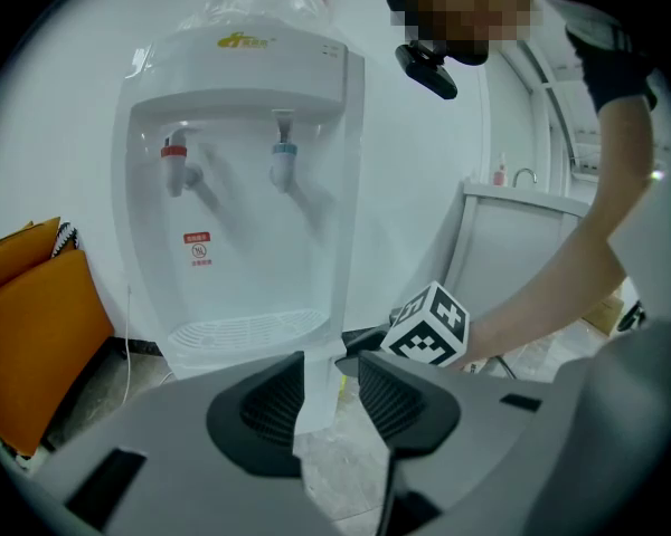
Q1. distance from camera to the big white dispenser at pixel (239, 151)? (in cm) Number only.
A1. 15.4

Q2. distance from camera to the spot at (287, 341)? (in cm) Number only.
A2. 20.4

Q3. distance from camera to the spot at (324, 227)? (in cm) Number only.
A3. 21.9

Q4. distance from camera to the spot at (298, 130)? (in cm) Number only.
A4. 16.6

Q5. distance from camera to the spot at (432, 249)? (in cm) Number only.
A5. 68.5

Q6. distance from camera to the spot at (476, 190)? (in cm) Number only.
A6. 55.8

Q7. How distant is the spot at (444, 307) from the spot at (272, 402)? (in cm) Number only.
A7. 17.7

